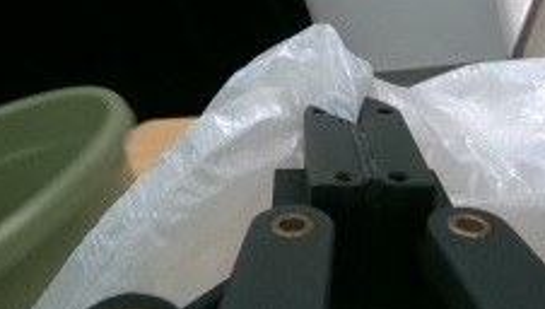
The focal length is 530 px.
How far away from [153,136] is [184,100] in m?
1.010

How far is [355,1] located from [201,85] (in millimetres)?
659

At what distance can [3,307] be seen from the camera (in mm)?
186

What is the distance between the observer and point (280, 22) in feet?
5.328

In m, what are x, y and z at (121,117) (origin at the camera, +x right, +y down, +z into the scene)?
(-0.070, -0.018, 0.249)

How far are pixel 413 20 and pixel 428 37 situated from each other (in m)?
0.082

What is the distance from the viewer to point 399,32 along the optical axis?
189.3cm

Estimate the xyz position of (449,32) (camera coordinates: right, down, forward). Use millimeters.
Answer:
(631, -432, 1801)

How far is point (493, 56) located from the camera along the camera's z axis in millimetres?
1781

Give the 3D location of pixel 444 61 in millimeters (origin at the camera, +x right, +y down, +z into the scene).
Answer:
(636, -342, 1876)

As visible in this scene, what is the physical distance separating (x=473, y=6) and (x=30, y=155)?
168.6cm

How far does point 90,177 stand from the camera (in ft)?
0.674

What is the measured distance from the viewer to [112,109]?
0.845ft

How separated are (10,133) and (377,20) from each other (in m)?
1.741

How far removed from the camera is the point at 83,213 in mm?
206

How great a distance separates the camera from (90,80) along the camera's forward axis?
4.830 ft

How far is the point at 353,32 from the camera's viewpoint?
6.504ft
